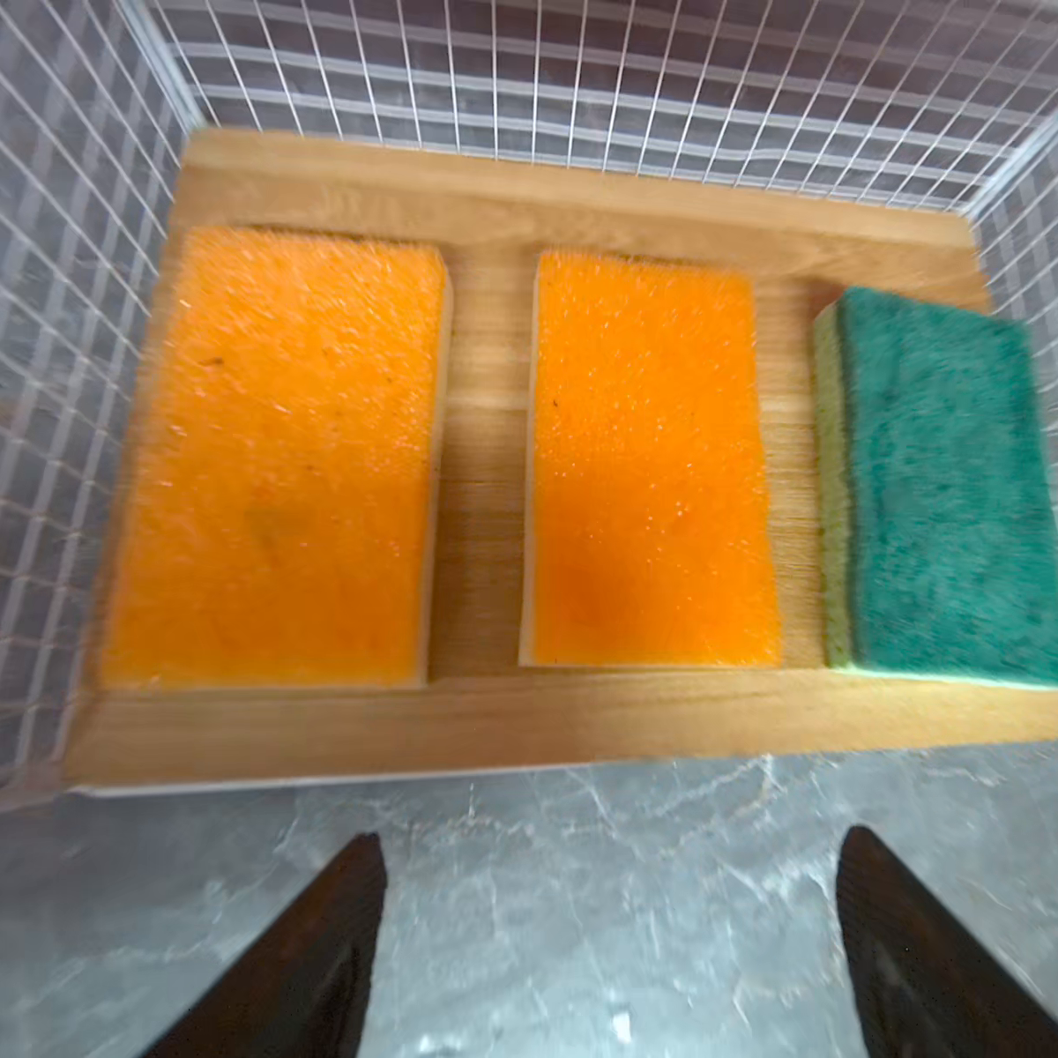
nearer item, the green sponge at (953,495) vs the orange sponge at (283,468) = the orange sponge
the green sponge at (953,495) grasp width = 7.2 centimetres
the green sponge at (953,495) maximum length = 11.5 centimetres
